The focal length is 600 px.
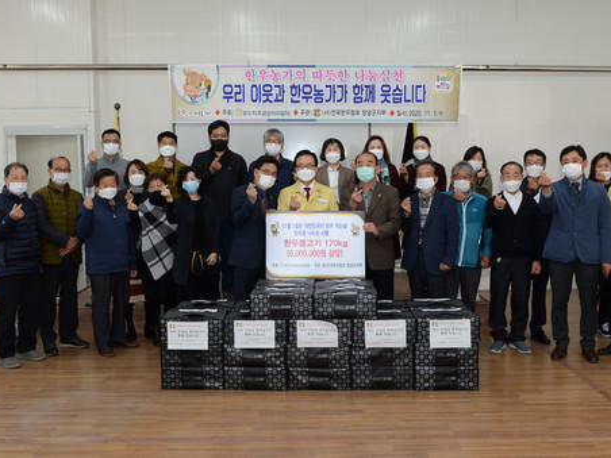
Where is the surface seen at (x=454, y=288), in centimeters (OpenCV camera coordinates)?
(116, 46, 462)

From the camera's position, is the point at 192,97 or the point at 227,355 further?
the point at 192,97

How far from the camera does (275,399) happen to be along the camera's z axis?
3.71m

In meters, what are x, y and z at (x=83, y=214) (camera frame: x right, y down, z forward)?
(-1.63, -0.11, 4.46)

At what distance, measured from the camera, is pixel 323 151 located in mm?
5181

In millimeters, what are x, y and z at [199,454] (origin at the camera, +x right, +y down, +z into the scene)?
(-524, 1117, 2997)

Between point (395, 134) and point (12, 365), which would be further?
point (395, 134)

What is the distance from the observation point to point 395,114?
21.5ft

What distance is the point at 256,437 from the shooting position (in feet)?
10.4

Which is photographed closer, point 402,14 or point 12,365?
point 12,365

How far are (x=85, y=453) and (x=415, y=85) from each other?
16.3ft

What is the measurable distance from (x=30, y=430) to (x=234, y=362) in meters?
1.19

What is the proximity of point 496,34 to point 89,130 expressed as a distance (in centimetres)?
494

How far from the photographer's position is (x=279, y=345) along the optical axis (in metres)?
3.78

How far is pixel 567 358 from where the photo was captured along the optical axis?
444cm

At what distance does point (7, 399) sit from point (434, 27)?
5.90 metres

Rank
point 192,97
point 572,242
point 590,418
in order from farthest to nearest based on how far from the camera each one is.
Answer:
point 192,97 > point 572,242 > point 590,418

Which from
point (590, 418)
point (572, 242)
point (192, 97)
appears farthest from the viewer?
point (192, 97)

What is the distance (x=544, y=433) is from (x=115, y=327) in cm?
325

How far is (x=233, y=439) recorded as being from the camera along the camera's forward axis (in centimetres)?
316

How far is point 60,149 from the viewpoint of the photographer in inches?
286

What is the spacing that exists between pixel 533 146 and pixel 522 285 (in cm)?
335

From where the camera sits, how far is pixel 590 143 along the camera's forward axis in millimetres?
7210
